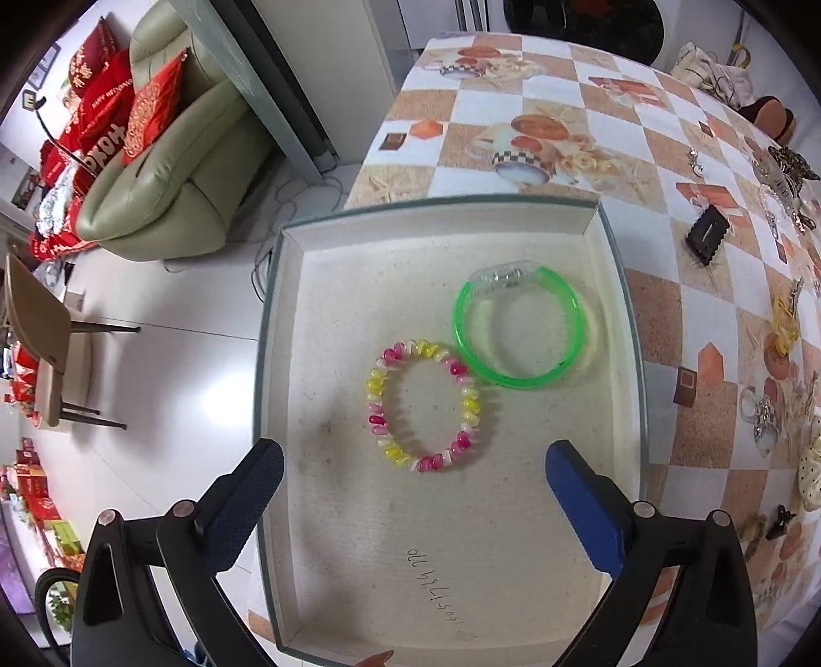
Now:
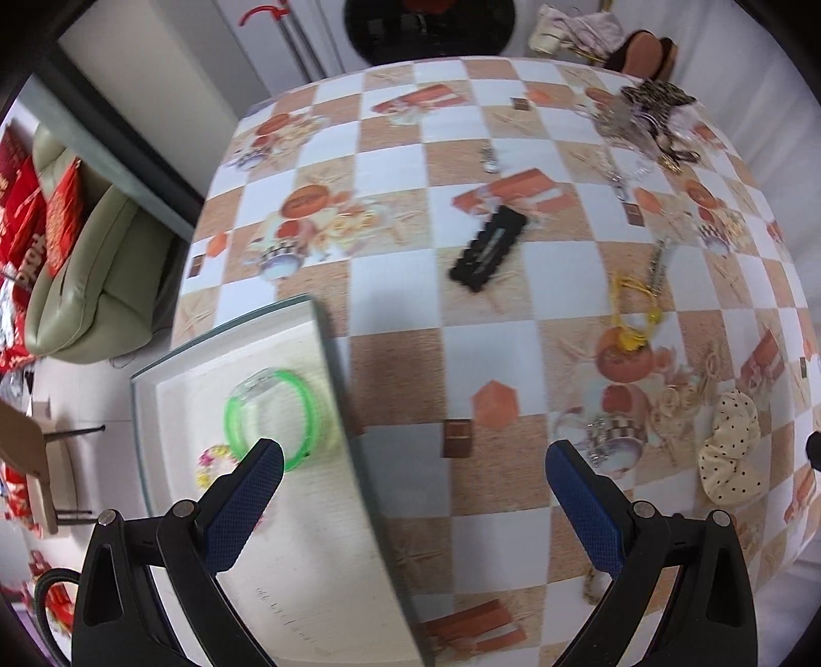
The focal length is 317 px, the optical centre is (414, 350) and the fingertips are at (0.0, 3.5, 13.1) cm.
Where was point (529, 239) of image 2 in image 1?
[727, 240]
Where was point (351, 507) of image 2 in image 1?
[590, 442]
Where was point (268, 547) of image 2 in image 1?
[461, 490]
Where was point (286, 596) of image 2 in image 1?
[454, 561]
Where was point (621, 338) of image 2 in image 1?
[778, 343]
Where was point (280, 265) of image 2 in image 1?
[522, 171]
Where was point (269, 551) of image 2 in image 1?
[460, 496]
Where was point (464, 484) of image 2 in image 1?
[684, 432]
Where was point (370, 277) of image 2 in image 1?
[620, 217]
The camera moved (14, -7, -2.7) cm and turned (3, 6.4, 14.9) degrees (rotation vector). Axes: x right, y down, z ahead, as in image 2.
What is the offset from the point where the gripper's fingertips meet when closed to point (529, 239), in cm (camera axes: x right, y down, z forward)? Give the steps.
Match in image 1: (727, 240)
Lens distortion: too large to triangulate
Estimated depth ≈ 22.5 cm
Right of the camera ≈ 9.0 cm
Down from the camera ≈ -8.6 cm
Offset = (right, down, depth) − fingertips = (9.0, -8.6, 22.5) − (0.0, 3.5, 13.1) = (9.0, -12.1, 9.4) cm
Between the fingers? no
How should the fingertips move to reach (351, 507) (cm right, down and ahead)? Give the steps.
Match in image 1: (590, 442)
Lens distortion: too large to triangulate
Estimated depth ≈ 19.4 cm
Right of the camera ≈ -4.3 cm
Down from the camera ≈ 10.7 cm
Offset = (right, down, depth) − fingertips = (-4.3, 10.7, 19.4) − (0.0, 3.5, 13.1) = (-4.3, 7.2, 6.3) cm
Between the fingers? no
